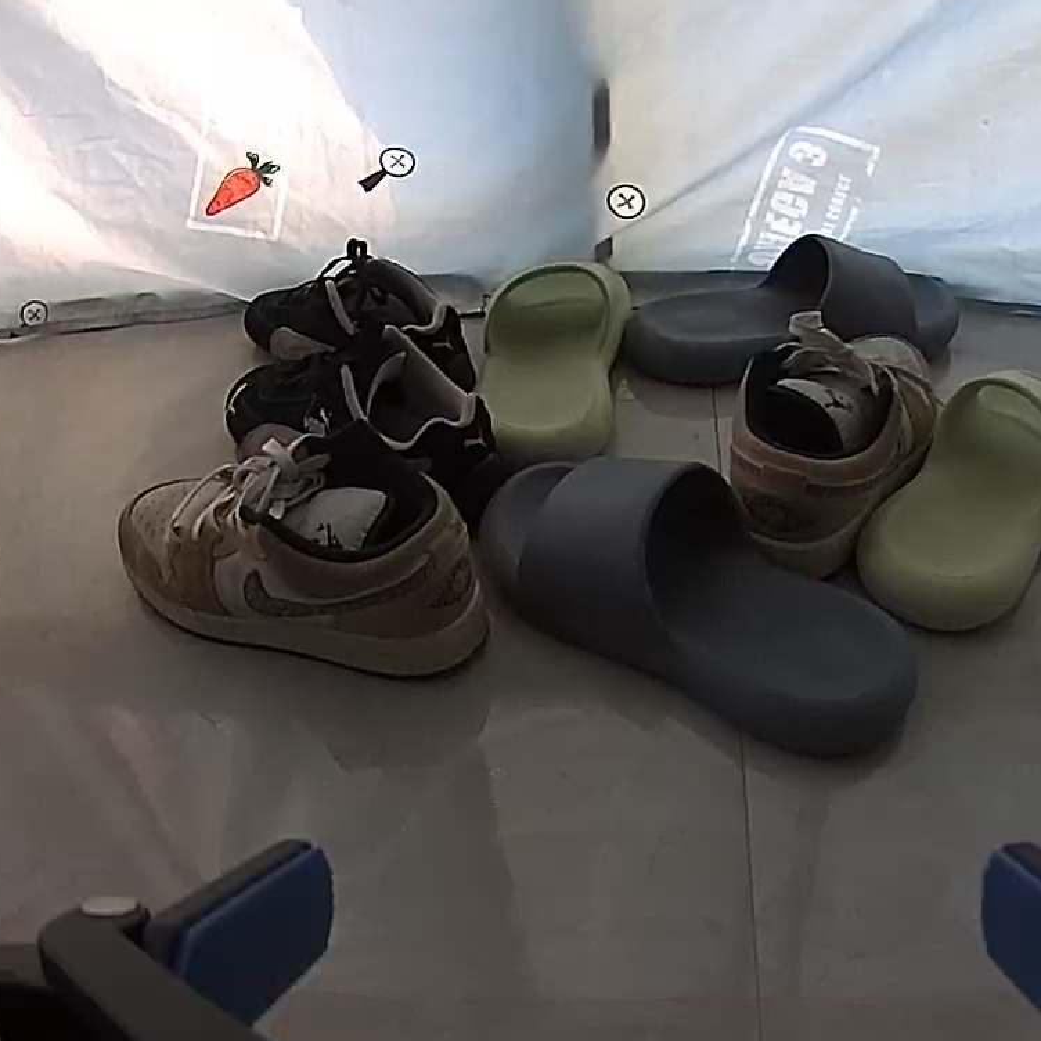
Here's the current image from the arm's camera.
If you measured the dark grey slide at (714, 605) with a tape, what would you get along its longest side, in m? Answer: Approx. 0.258 m.
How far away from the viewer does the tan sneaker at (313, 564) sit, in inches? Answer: Approx. 19.2 in.
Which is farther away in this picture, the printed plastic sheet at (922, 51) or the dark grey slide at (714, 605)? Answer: The printed plastic sheet.
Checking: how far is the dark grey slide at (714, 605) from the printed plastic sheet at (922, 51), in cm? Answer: Approx. 46.8 cm.
